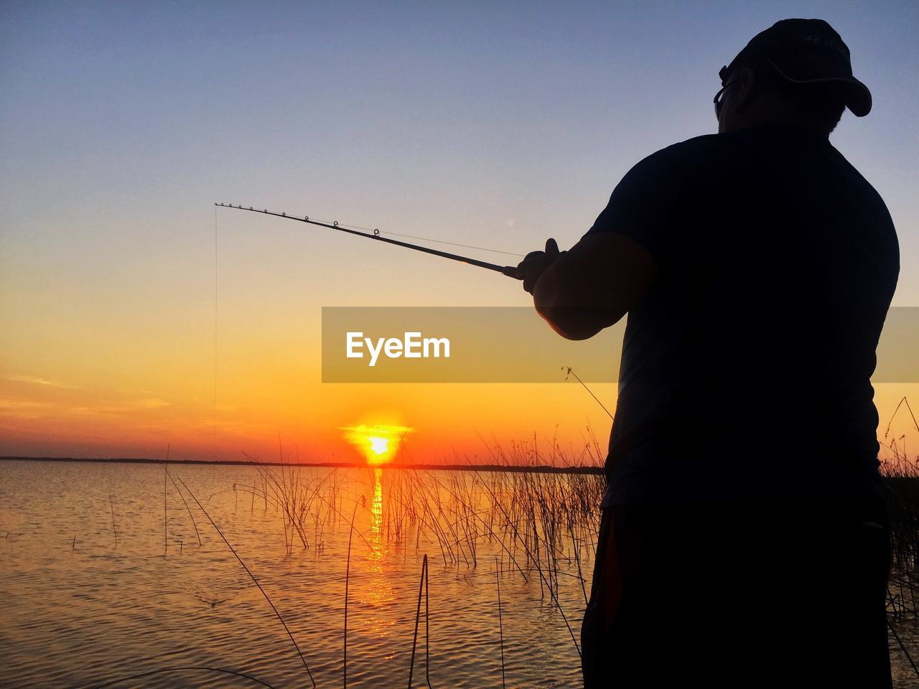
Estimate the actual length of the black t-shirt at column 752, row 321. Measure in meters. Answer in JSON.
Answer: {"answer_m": 0.61}
